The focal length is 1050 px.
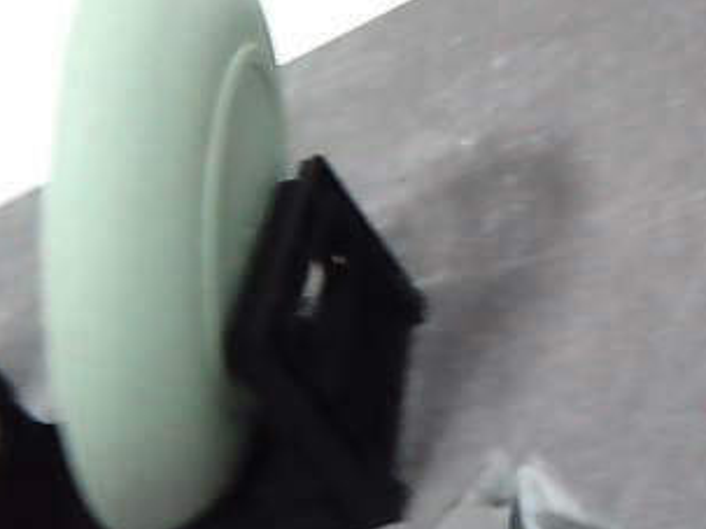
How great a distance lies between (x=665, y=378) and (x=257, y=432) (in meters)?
0.126

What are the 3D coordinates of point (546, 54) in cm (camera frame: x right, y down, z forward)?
(10.4, -11.4, 56.3)

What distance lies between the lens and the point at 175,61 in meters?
0.264

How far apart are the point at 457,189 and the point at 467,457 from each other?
0.604ft

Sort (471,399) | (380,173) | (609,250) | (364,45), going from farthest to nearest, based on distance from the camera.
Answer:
1. (364,45)
2. (380,173)
3. (609,250)
4. (471,399)

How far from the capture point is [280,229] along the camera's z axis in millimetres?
325

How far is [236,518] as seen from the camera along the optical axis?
33.4 cm

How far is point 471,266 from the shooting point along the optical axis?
1.412ft

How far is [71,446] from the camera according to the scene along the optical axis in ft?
0.861

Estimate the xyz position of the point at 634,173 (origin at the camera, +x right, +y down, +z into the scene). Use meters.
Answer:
(0.114, -0.037, 0.418)

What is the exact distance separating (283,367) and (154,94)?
8.4 centimetres

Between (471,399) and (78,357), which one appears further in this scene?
(471,399)

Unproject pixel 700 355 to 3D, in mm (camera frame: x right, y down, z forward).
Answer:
(107, 28, 313)

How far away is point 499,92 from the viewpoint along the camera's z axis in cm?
55.9

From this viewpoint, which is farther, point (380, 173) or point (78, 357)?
point (380, 173)

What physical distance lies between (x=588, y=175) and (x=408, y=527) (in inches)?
7.14

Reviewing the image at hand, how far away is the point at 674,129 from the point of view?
428 mm

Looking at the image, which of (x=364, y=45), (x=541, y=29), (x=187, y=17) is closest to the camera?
(x=187, y=17)

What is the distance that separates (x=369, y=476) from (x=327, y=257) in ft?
0.245

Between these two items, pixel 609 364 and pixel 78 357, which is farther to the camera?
pixel 609 364

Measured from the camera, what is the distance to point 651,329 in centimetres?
33.6

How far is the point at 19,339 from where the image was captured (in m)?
0.650

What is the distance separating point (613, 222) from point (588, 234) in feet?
0.036
